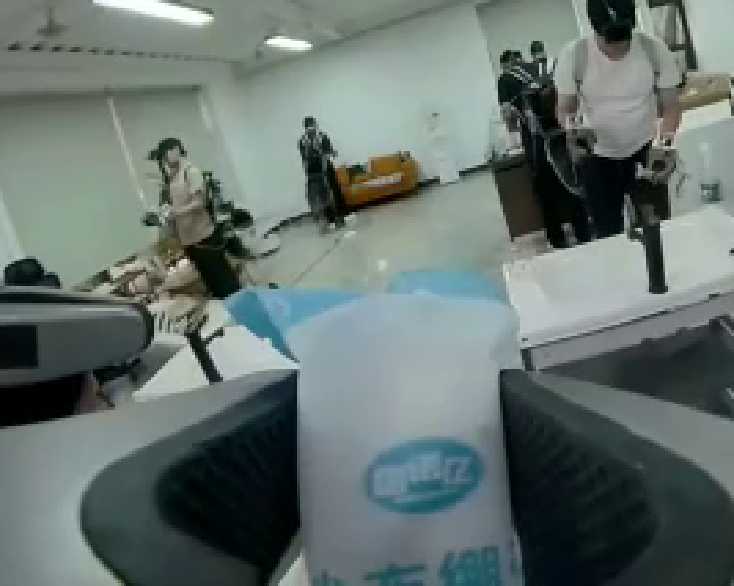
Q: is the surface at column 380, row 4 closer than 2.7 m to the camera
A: No.
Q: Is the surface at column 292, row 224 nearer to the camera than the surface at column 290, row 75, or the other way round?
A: The surface at column 290, row 75.
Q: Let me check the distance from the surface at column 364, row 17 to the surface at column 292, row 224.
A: 3.20 m.
